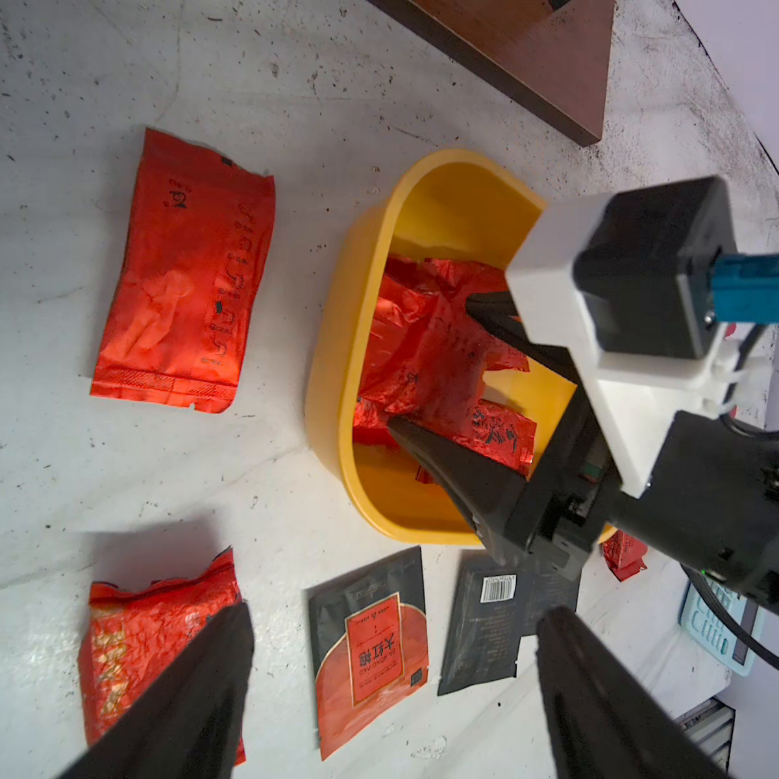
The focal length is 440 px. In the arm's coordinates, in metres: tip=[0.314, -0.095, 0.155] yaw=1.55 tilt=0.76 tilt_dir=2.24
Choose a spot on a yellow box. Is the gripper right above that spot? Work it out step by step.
Yellow box: at (461, 190)
Spot straight below the gripper: (228, 494)
Offset right in the image ~ 0.092 m
Offset up in the image ~ 0.136 m
Image right, in the arm's axes = (cos(yaw), sin(yaw)) = (cos(1.55), sin(1.55)) = (0.021, 1.000)
Image up, in the arm's axes = (-sin(yaw), cos(yaw)) = (-1.000, 0.021)
Move = offset right * image right + offset up * image up = 0.092 * (0.021, 1.000) + 0.136 * (-1.000, 0.021) = (-0.134, 0.095) m
Goal = tip + move = (0.314, -0.095) + (-0.134, 0.095) = (0.180, 0.000) m
Distance to move = sqrt((-0.134)**2 + 0.095**2) = 0.164 m
Lined up (within 0.02 m)? 0.164 >= 0.02, so no
